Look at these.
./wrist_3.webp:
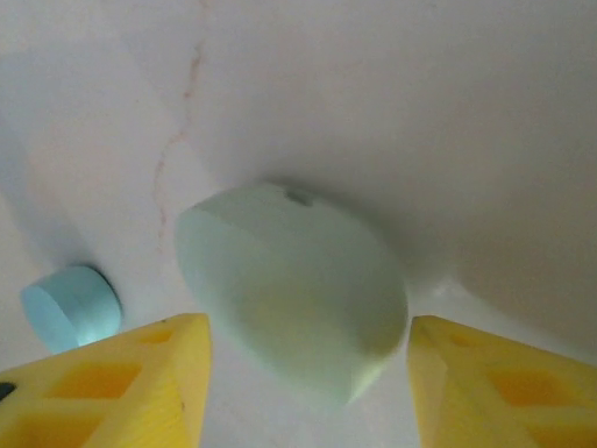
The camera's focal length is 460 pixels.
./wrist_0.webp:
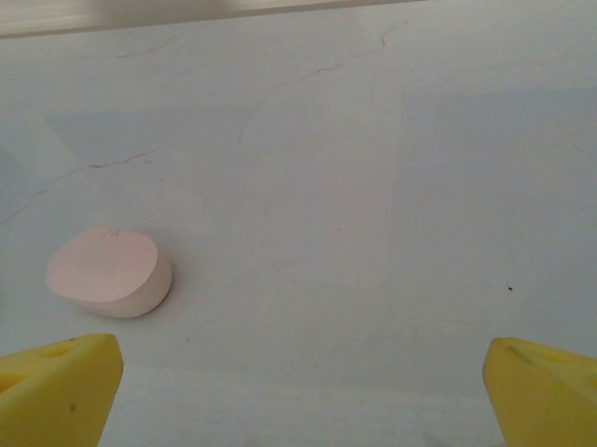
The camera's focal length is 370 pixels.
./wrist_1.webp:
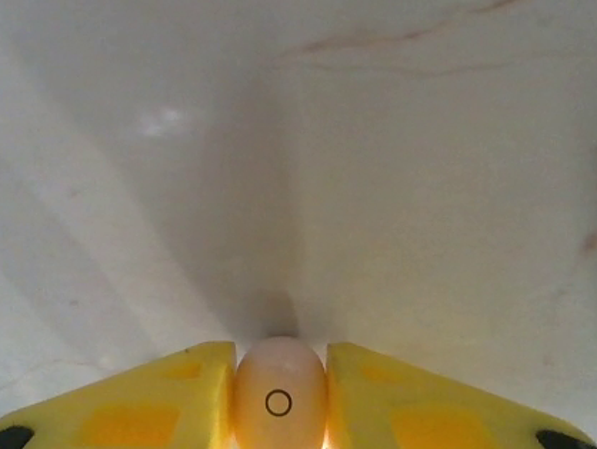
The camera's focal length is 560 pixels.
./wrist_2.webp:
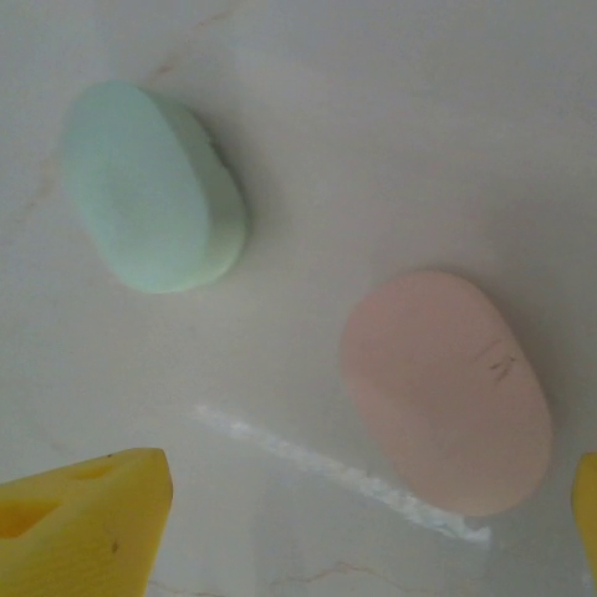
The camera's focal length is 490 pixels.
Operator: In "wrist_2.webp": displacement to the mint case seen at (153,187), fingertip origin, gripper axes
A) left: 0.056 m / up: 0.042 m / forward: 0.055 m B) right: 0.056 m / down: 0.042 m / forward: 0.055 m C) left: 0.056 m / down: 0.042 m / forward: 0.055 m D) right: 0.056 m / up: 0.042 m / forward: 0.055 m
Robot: A
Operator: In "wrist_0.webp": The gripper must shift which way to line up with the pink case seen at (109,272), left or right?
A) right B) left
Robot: B
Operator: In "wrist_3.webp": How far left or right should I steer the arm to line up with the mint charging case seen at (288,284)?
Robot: left: 0.004 m
